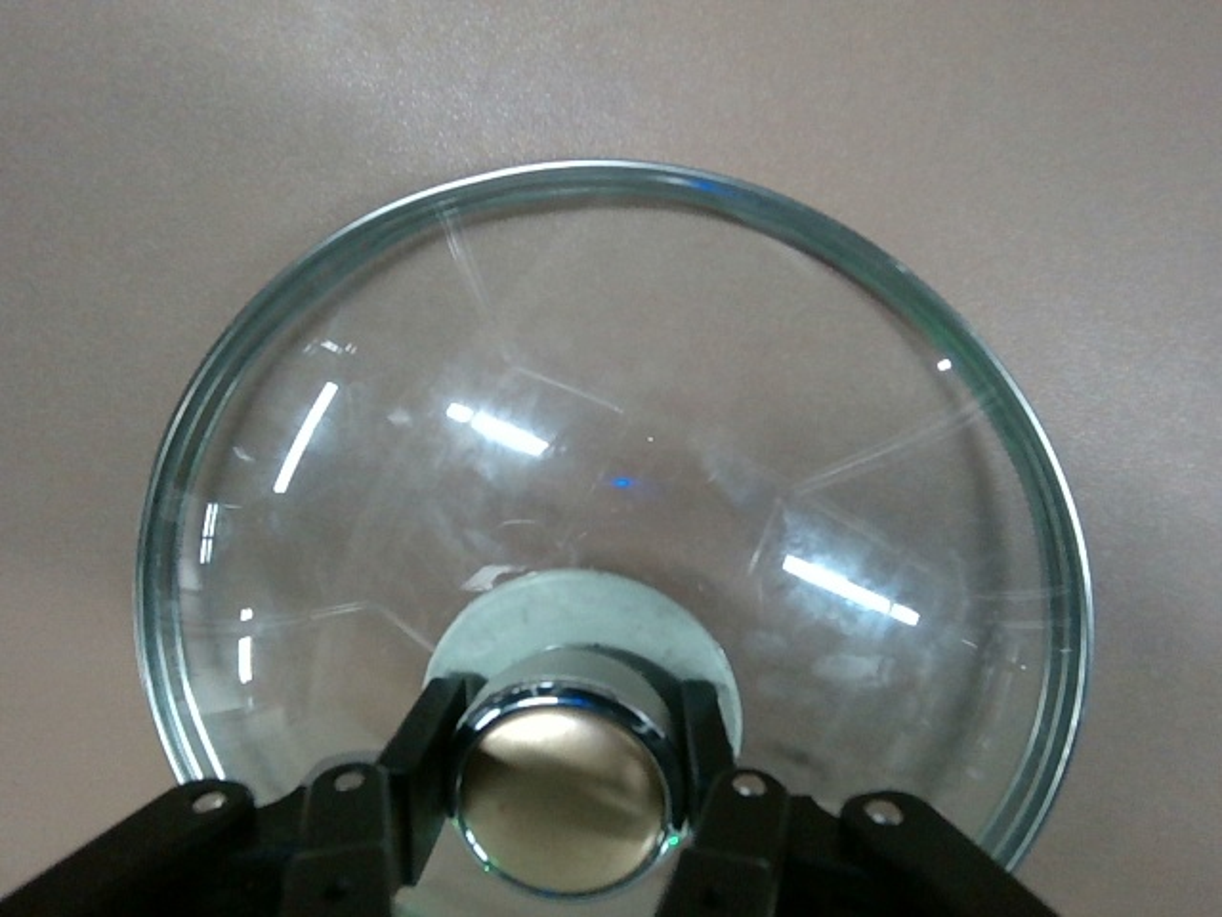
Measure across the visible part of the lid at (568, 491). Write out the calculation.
True size ~ 23.5 cm
Endpoints: (159, 457), (1080, 535)
Apparent size = sqrt((1080 - 159)**2 + (535 - 457)**2) = 924 px
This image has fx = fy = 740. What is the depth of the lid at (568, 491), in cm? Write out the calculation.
Depth = focal length * true size / apparent size = 740 * 23.5 / 924 = 18.8 cm
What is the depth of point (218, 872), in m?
0.101
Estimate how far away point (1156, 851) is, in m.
0.208
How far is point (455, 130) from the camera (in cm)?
17.8
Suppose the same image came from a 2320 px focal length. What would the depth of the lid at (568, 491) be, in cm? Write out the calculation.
Depth = focal length * true size / apparent size = 2320 * 23.5 / 924 = 59.0 cm
